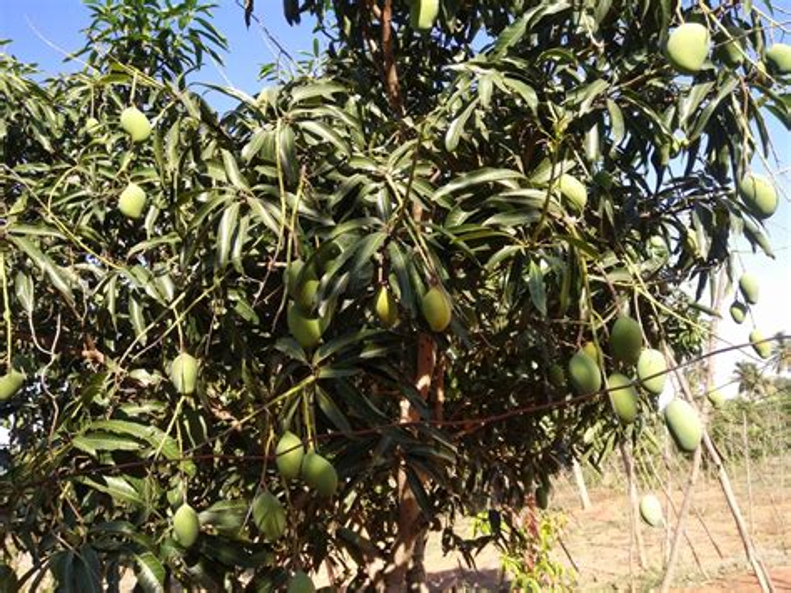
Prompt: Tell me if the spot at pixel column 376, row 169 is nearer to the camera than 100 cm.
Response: No.

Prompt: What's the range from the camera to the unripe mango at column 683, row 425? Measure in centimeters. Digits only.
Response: 254.5

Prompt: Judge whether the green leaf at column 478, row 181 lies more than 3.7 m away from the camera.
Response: No.

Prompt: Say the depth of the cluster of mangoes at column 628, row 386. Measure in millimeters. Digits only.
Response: 2409

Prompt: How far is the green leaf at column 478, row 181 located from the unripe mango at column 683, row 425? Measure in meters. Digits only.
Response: 0.647

